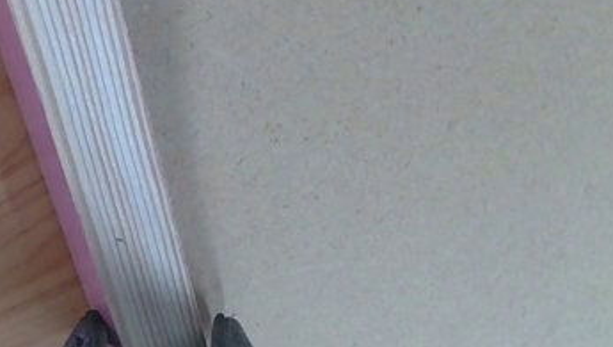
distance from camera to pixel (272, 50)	14.7 centimeters
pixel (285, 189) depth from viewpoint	16.1 centimeters
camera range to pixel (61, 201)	13.0 centimeters
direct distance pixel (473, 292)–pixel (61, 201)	11.9 centimeters
